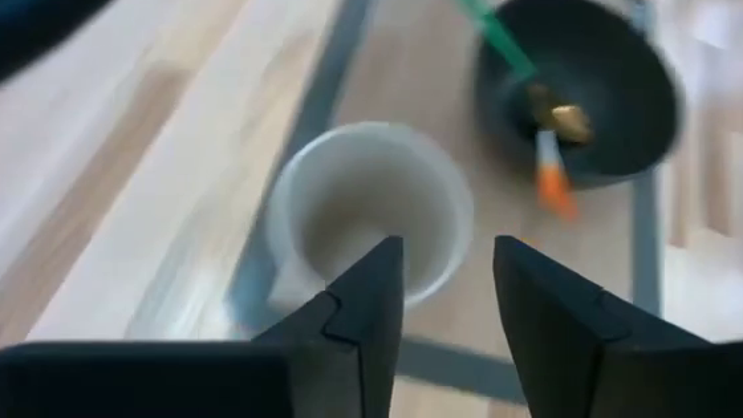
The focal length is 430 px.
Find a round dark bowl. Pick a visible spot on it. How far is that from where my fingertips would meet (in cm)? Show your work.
Where the fingertips would meet: pixel (453, 258), depth ≈ 11.0 cm
Round dark bowl: pixel (600, 67), depth ≈ 34.6 cm
Ahead = object depth − fingertip depth = 34.6 − 11.0 = 23.6 cm
Right of the fingertips ≈ 14.1 cm
Down from the fingertips ≈ -11.3 cm
Distance = √(ahead² + right² + down²) = √(23.6² + 14.1² + (-11.3)²) = 29.7 cm
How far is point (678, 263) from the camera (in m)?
0.344
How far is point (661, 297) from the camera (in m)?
0.329
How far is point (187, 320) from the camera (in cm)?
25.5
